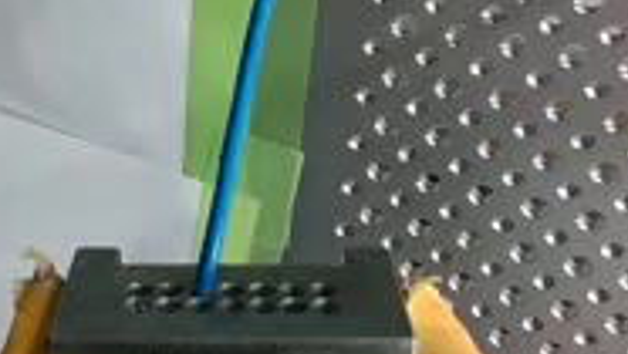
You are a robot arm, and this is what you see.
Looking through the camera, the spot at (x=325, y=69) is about 15.6 inches away.
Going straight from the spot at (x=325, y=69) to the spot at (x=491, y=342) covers 5.2 inches.
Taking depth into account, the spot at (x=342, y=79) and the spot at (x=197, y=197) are 3.5 inches apart.
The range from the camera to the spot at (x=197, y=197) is 17.2 inches.
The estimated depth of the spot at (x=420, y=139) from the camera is 15.6 inches.
